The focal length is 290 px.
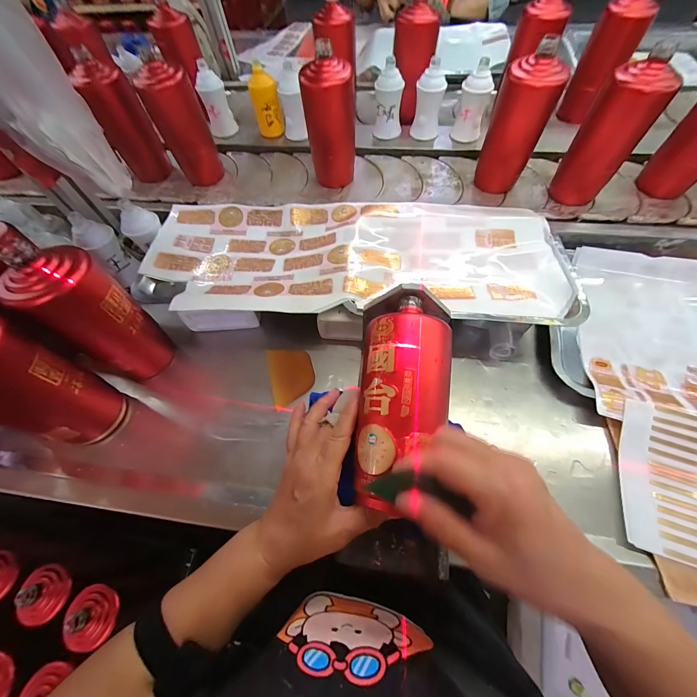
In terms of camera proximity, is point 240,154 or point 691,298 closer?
point 691,298

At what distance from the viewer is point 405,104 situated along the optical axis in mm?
630

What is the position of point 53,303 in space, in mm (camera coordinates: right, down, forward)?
(-271, -41, 270)

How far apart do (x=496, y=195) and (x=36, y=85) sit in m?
0.65

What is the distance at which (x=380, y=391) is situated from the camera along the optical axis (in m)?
0.25

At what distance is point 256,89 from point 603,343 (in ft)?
2.43

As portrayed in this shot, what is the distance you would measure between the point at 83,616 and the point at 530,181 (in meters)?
1.02

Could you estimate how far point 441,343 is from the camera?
0.908 feet

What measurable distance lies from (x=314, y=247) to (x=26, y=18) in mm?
367

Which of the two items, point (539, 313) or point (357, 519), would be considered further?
point (539, 313)

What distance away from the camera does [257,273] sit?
439mm

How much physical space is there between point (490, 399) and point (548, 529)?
232 millimetres

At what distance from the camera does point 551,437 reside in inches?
13.62

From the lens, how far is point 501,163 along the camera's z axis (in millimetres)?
506

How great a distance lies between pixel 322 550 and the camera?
23.9 cm

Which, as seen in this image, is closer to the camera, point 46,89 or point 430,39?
point 46,89

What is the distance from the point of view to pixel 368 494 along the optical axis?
24.7 cm

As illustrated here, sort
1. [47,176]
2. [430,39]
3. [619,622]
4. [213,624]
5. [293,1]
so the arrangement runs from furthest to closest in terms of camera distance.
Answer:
1. [293,1]
2. [430,39]
3. [47,176]
4. [213,624]
5. [619,622]

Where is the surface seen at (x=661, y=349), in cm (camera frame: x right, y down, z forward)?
(43.0, 0.1, 40.5)

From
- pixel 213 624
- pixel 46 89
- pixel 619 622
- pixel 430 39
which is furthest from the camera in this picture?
pixel 430 39

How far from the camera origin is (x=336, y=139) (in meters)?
0.51

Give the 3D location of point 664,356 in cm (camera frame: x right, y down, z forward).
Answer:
(42.8, 1.1, 39.7)

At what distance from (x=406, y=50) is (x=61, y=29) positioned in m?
0.68
